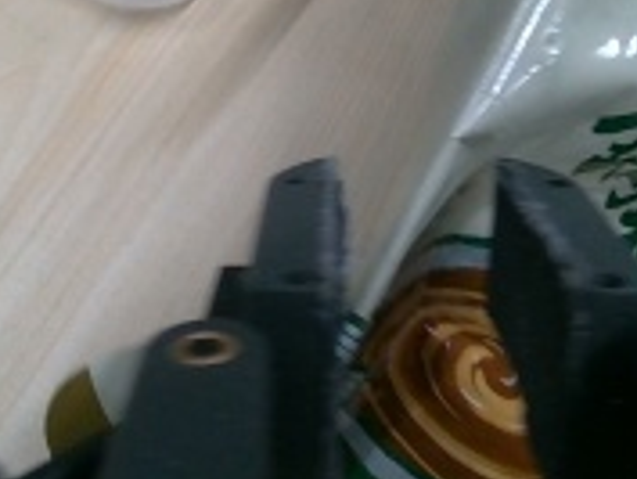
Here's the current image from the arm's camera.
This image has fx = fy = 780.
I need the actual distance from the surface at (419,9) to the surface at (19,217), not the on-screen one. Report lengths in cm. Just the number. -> 13.9
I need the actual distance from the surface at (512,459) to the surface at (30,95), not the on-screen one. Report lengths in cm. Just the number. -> 15.1
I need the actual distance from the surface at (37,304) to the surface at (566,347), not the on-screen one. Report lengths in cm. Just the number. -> 13.1
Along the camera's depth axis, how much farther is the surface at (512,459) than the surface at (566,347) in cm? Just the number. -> 4.9
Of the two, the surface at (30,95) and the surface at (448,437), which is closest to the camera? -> surface at (448,437)
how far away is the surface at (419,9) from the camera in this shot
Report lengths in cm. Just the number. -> 24.9
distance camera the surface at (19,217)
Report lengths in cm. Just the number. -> 18.6
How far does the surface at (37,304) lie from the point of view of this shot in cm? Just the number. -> 17.6
